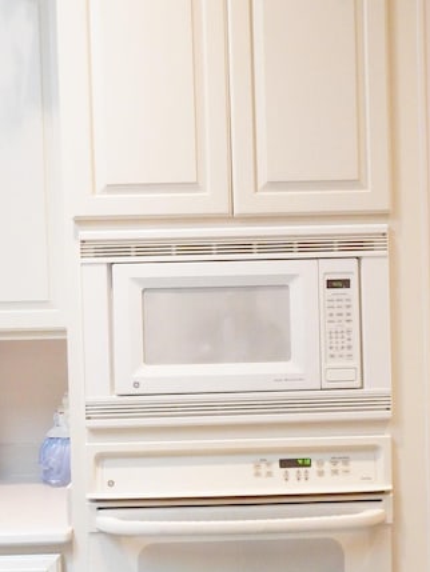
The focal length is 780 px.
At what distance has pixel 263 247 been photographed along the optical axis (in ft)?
6.16

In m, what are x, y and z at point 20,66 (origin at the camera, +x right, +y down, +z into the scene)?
(-0.52, -0.60, 2.19)

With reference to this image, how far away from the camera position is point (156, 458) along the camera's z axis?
1883 millimetres

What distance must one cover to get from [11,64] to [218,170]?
0.72 metres

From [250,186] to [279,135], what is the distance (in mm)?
140

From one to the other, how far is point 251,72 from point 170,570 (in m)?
1.21

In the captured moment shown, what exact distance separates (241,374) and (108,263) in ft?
1.35

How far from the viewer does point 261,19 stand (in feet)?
6.17

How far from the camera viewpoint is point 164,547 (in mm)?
1867

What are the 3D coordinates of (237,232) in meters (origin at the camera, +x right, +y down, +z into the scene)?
(0.05, -0.13, 1.88)

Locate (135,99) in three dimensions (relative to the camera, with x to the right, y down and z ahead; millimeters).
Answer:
(-186, -442, 1894)

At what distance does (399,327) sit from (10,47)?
129 cm

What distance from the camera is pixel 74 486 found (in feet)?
6.24

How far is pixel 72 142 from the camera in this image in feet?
6.22

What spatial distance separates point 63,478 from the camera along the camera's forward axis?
2362 mm

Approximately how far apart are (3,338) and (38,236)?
300 millimetres

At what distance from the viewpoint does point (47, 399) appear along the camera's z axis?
8.36 feet

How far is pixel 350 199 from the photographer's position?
1872 mm
